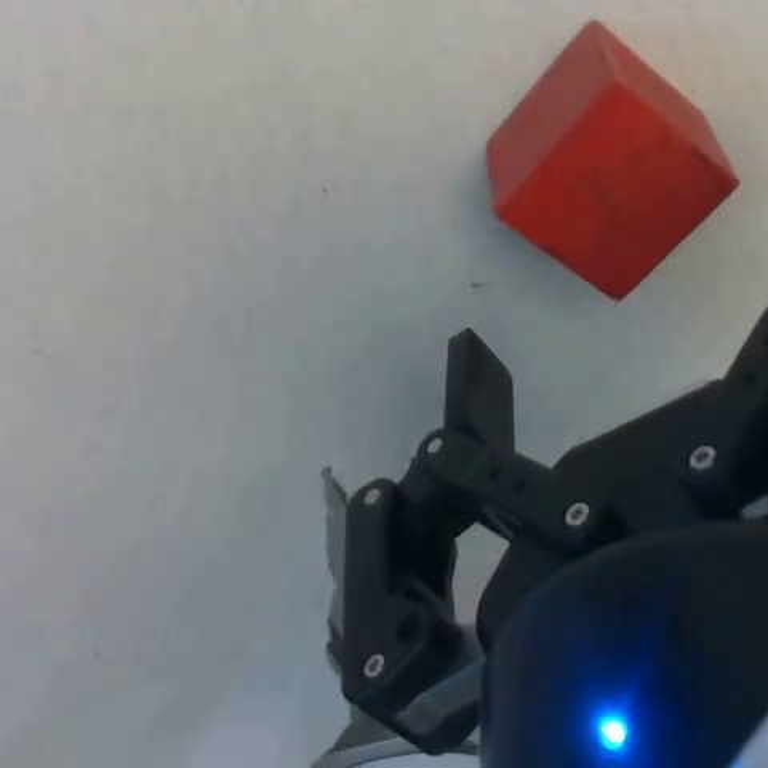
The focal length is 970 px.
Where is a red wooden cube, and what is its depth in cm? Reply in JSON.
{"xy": [612, 156], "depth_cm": 25.8}
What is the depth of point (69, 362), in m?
0.346
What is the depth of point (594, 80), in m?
0.256
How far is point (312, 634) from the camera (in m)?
0.444
